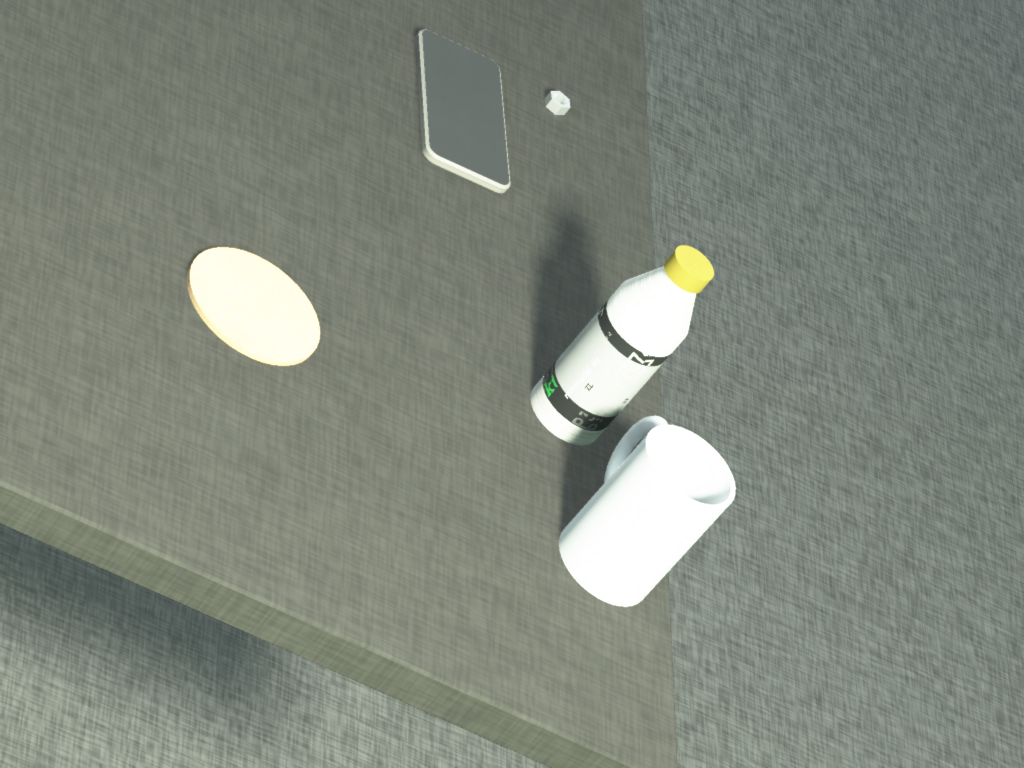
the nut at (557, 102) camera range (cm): 294
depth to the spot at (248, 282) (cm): 259
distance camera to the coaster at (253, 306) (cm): 257
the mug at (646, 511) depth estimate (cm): 254
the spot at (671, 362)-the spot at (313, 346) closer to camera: spot at (313, 346)
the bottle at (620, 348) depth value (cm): 263
